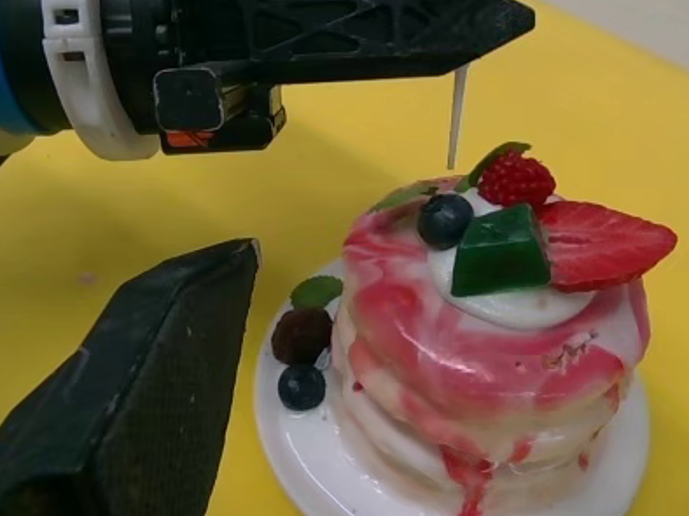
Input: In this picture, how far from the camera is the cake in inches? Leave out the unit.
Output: 6.2
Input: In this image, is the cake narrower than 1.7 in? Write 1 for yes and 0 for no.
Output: 0
